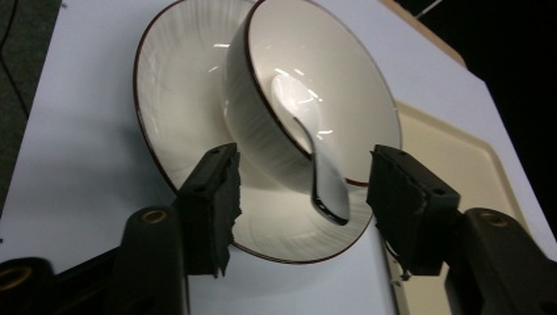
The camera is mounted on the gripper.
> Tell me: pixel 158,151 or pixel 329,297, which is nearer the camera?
pixel 158,151
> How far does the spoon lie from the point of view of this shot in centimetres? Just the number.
11.0
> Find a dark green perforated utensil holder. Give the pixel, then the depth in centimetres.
Not in the image.
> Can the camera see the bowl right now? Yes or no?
Yes.
